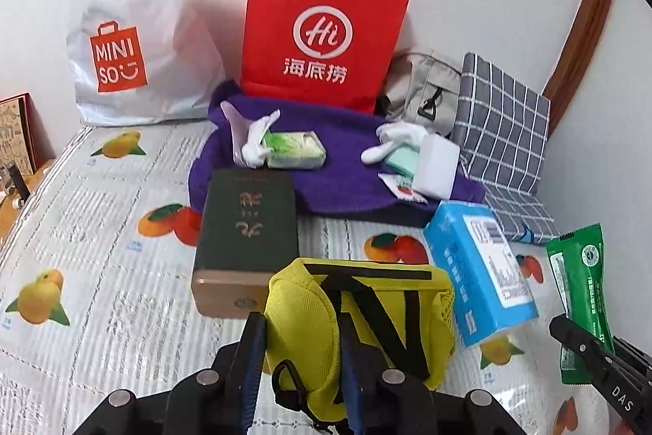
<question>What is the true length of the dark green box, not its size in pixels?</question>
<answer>roughly 13.5 centimeters</answer>
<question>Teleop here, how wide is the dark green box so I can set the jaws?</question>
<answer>roughly 7.7 centimeters</answer>
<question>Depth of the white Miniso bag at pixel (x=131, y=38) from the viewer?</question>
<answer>roughly 24.7 centimeters</answer>
